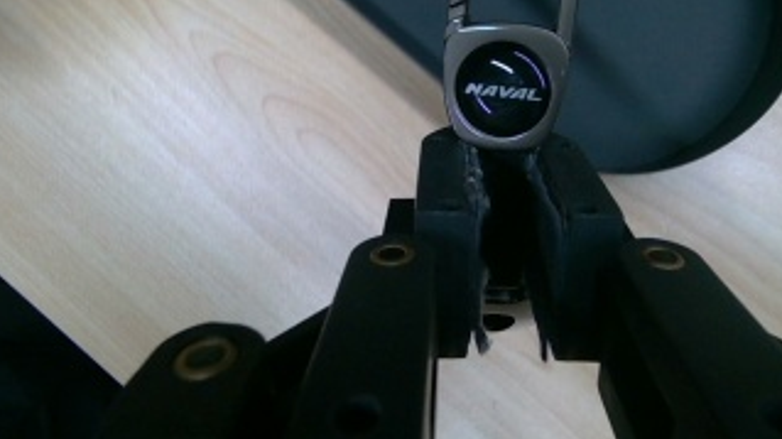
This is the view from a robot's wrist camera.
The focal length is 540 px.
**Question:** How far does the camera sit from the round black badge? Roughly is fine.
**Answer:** 8cm

